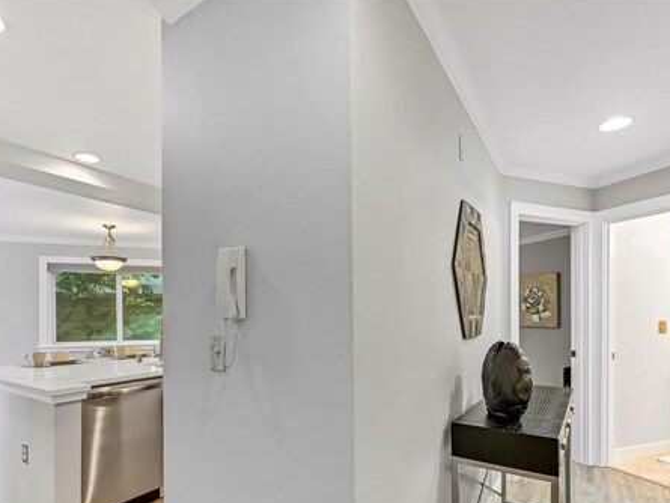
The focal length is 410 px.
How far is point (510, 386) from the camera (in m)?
1.817
